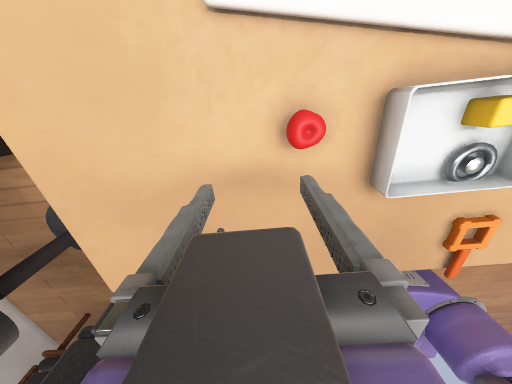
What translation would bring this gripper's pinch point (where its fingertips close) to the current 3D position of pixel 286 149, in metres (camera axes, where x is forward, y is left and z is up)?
(0.137, -0.052, 0.069)

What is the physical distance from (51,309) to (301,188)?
120.72 inches

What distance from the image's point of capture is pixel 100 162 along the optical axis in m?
0.31

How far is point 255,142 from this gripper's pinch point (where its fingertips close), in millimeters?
154

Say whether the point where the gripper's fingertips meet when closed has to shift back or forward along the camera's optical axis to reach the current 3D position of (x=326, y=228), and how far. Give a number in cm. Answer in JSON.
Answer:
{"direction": "back", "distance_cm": 6.5}

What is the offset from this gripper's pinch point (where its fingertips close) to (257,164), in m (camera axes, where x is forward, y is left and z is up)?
(0.149, -0.002, 0.045)

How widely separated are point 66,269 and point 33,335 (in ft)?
3.98

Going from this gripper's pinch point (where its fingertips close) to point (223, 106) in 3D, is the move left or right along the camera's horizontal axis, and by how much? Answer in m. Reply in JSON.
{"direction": "left", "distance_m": 0.050}

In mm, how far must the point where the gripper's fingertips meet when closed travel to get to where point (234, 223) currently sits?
221

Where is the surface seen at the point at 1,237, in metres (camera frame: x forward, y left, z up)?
(1.464, 2.073, -0.371)

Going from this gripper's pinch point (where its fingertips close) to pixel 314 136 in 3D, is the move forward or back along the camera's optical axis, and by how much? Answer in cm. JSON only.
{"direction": "forward", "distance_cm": 7.9}

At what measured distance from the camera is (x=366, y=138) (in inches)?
11.75

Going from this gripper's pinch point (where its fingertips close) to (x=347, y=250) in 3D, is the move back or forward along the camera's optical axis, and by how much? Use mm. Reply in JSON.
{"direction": "back", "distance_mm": 87}

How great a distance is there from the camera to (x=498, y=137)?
0.970 ft

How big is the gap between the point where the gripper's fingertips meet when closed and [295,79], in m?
0.19

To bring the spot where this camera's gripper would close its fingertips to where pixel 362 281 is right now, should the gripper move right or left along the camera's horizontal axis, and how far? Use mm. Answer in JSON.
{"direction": "right", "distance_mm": 33}

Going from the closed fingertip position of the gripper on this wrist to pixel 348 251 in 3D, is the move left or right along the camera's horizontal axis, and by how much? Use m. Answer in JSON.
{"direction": "right", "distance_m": 0.041}

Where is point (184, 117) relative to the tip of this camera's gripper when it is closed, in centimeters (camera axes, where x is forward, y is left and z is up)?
(11.4, 11.3, 11.3)

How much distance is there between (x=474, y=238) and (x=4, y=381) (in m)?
3.67

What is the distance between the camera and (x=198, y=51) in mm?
245
